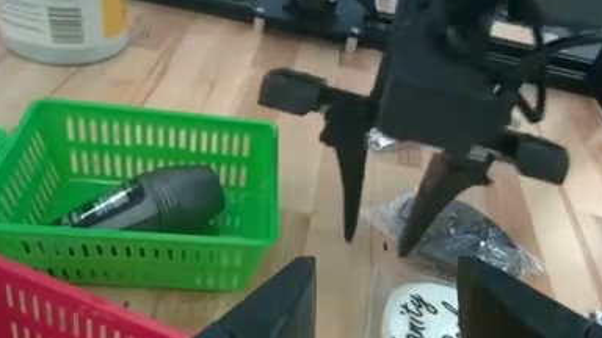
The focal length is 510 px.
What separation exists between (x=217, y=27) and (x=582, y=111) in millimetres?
429

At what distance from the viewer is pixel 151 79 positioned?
47.9 cm

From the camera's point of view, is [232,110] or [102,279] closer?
[102,279]

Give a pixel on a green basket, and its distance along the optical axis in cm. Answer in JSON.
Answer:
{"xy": [143, 152], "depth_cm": 35.3}

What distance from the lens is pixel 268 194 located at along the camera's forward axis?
301 millimetres

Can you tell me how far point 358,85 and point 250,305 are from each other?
18.30 inches

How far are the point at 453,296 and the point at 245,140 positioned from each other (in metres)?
0.170

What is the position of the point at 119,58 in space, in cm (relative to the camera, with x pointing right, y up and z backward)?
(-16.9, 10.4, -49.8)

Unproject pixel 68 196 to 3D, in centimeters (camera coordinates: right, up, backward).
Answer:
(-15.2, -1.8, -34.7)

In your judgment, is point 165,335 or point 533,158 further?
point 533,158

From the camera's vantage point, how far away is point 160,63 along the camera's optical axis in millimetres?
501

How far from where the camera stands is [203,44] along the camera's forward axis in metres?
0.544

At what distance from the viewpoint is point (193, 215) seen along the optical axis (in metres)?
0.311

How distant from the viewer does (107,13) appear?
0.469 m

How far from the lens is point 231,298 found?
0.305 m

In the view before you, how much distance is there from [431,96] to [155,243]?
0.513 feet

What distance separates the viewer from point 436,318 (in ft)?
0.917

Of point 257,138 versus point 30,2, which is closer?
point 257,138
